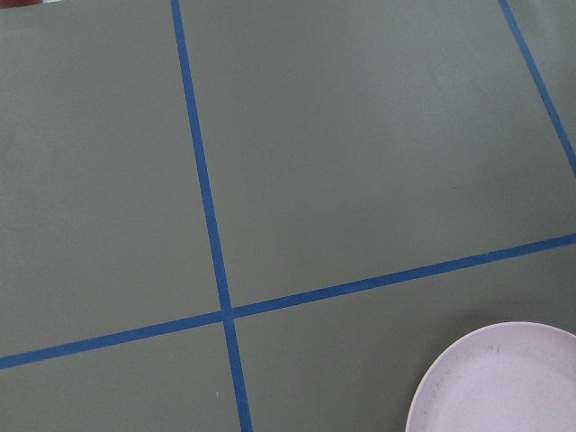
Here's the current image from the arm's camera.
Estimate depth: pixel 171,408. In mm, please.
Approximately 379 millimeters.
need distance pixel 381,385 to pixel 171,408
In mm, please.
Approximately 194 millimeters.
the camera and pixel 161,27 less than 300 millimeters apart? (yes/no)
No.
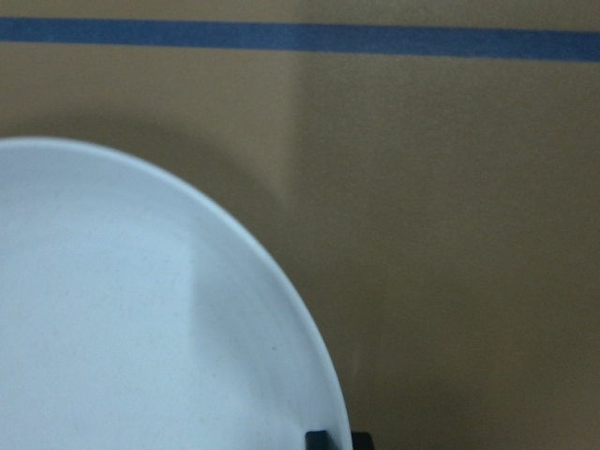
Estimate depth: pixel 386,185. In mm, please.
Approximately 159 millimeters.
need distance pixel 246,264 to pixel 295,53
In mm, please.
Approximately 80 millimeters.
the camera and pixel 411,46 less than 400 millimeters apart? (yes/no)
Yes.
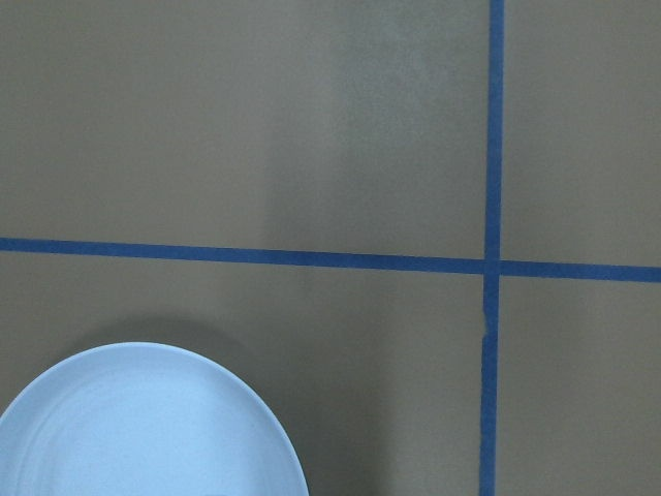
Estimate depth: pixel 340,101. In mm, please.
Approximately 340 millimeters.
need distance pixel 293,391 to pixel 371,171
In mm, please.
Approximately 160 millimeters.
the camera and pixel 293,391 less than 550 millimeters apart? (yes/no)
Yes.
